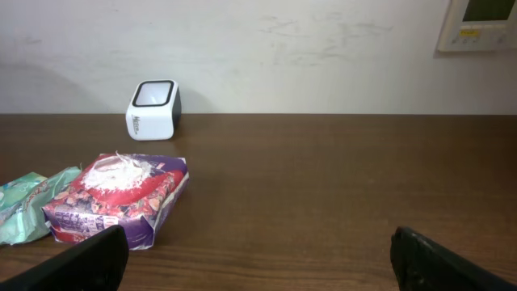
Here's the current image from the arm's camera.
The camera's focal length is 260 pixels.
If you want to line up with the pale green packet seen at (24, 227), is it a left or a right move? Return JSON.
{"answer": "left"}
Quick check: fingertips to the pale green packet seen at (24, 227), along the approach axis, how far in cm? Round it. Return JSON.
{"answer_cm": 15}
